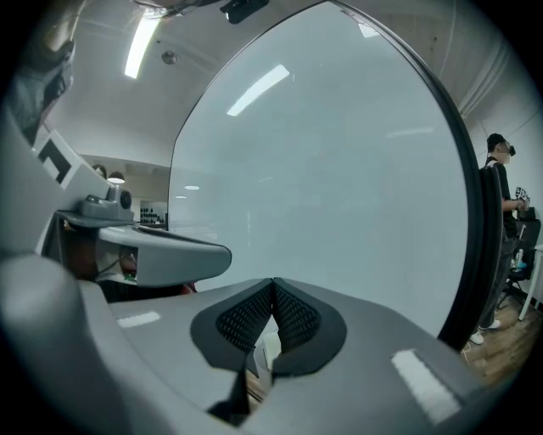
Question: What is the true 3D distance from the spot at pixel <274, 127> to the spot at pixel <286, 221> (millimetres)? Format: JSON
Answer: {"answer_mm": 145}

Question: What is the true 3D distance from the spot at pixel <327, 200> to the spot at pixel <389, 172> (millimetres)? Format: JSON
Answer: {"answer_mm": 68}

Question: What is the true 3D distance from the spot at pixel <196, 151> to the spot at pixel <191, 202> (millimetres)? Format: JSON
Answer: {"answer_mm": 186}

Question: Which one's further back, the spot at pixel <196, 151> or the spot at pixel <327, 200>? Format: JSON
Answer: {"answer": "spot at pixel <196, 151>"}

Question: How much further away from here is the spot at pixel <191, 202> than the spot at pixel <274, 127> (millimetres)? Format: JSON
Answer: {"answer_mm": 226}

